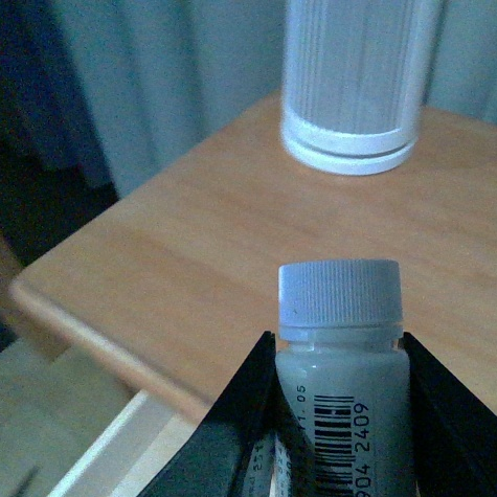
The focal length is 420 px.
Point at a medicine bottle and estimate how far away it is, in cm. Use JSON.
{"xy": [344, 436], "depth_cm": 7.7}
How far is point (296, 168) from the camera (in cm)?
36.2
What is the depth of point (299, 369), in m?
0.08
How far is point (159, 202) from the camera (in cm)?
32.7
